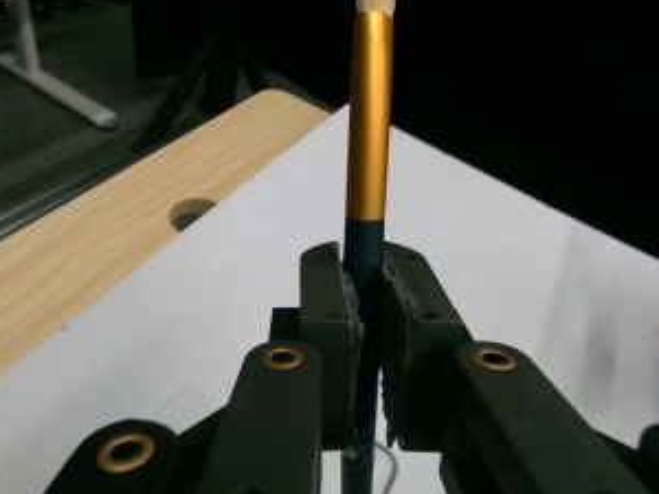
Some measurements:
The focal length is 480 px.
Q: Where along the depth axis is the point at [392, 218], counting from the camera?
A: about 43.3cm
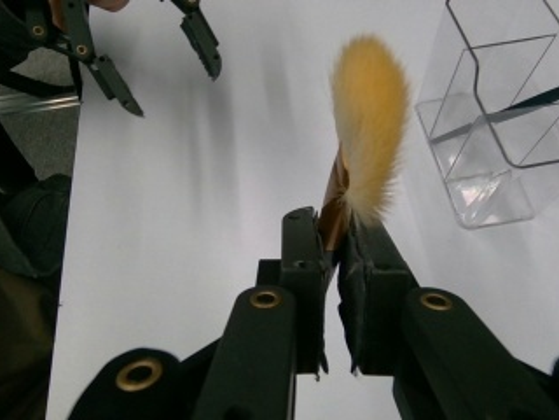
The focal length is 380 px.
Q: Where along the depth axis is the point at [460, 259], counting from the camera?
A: about 27.3cm
